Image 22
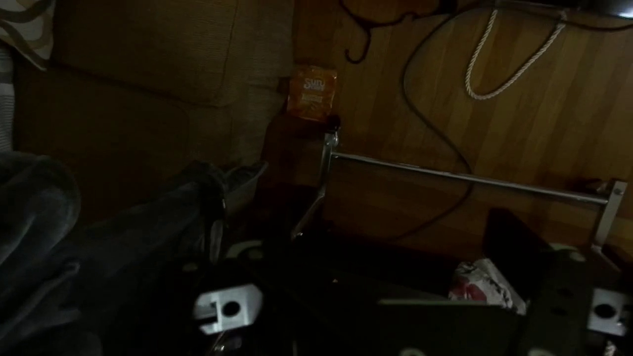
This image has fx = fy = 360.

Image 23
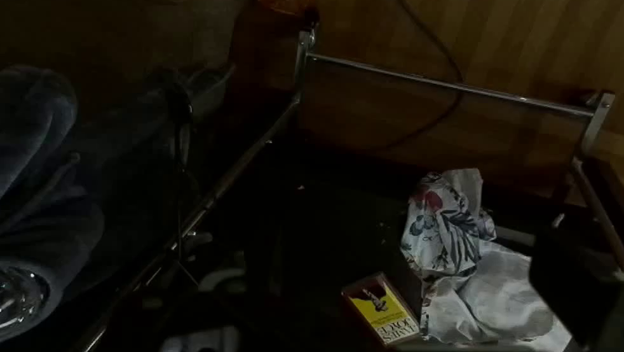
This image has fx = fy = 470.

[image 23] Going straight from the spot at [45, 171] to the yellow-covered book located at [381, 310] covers 71.3 cm.
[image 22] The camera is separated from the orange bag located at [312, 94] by 101.3 cm.
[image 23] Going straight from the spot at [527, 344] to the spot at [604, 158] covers 58.2 cm.
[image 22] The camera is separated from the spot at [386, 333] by 7.4 cm.
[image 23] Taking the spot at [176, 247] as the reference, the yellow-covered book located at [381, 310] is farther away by 33.0 cm.
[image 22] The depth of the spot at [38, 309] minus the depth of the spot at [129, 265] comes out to -9.7 cm.
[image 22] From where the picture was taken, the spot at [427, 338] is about 7.9 cm away.
